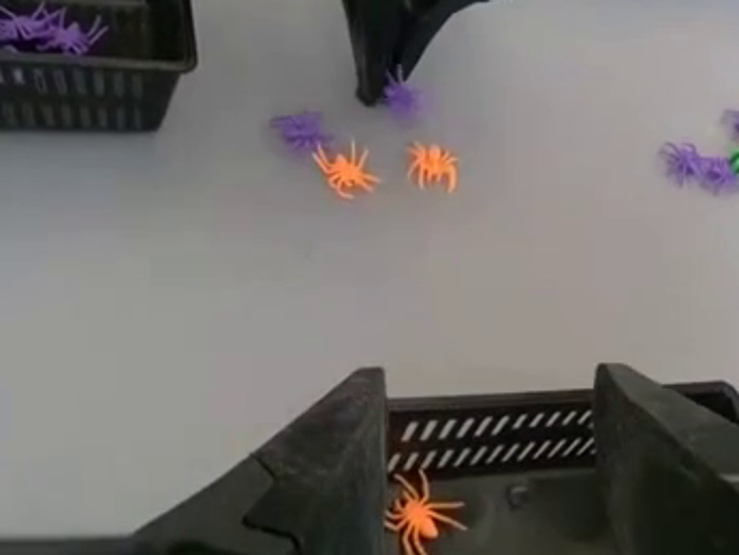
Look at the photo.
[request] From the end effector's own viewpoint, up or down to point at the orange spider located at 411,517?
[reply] down
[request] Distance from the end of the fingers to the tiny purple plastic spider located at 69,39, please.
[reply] 298 mm
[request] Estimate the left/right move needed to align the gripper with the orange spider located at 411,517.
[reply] 17 mm left
